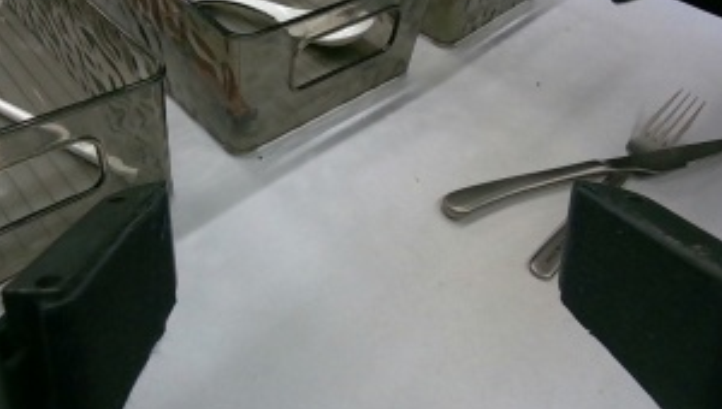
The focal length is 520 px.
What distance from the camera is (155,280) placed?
8.5 centimetres

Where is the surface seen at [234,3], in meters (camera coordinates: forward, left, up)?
(0.375, 0.094, 0.150)

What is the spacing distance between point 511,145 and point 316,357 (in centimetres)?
18.7

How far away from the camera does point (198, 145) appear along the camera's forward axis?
0.28m

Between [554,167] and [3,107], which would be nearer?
[3,107]

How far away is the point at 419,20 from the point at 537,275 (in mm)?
169

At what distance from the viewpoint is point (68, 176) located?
24.8 centimetres

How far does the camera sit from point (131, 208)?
0.273ft

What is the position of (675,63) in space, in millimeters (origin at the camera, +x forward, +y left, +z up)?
(435, -256, 116)

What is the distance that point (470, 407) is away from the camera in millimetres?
216

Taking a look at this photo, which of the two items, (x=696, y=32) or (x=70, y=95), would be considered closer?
(x=70, y=95)

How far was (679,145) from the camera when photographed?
0.34 m

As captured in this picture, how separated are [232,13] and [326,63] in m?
0.09

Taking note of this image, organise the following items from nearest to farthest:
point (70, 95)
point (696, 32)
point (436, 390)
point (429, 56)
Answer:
point (436, 390), point (70, 95), point (429, 56), point (696, 32)

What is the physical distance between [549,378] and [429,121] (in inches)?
6.50

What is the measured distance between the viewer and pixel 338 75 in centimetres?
29.7

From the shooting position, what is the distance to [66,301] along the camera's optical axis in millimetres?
61
